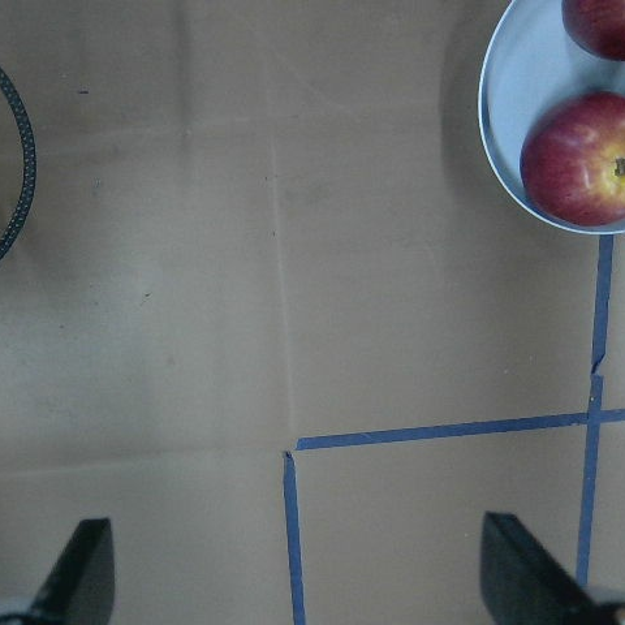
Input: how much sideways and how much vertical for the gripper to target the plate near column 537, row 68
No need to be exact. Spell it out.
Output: Seventeen centimetres right, twenty centimetres up.
